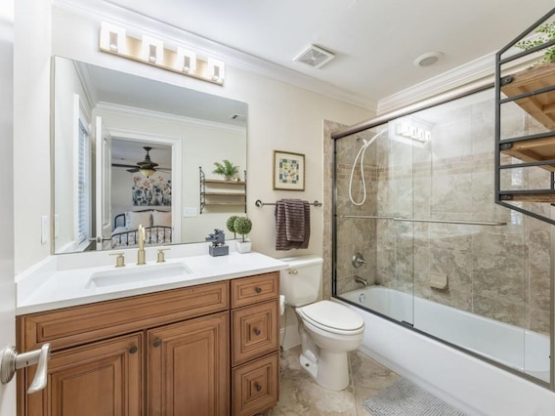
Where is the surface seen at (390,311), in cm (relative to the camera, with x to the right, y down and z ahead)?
(102, 93, 223)

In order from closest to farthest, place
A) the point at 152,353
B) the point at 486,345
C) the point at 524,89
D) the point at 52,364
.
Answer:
the point at 524,89
the point at 52,364
the point at 152,353
the point at 486,345

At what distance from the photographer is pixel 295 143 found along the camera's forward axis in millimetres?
2194

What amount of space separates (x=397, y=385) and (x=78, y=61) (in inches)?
112

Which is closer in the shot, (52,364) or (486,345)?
(52,364)

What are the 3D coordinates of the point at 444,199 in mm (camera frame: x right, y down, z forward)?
(1510, -75, 2229)

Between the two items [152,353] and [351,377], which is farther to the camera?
[351,377]

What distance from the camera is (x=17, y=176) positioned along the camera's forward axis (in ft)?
3.20

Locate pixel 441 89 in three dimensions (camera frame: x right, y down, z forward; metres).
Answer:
(1.45, -1.05, 2.17)

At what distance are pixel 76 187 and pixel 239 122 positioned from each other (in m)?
1.11

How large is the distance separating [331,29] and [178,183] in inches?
56.3

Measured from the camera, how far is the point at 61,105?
4.49 ft

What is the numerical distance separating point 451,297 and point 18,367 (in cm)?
266

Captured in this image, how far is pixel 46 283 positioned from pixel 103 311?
381mm

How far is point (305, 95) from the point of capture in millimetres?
2243

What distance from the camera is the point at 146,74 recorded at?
160cm

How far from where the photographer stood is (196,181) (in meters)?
1.78

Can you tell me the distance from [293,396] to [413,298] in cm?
137

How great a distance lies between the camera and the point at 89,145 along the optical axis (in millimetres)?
1468

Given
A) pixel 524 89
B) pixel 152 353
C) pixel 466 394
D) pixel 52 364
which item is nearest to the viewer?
pixel 524 89

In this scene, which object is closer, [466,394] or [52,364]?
[52,364]

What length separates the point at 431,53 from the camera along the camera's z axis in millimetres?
1825

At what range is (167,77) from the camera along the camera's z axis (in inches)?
65.5
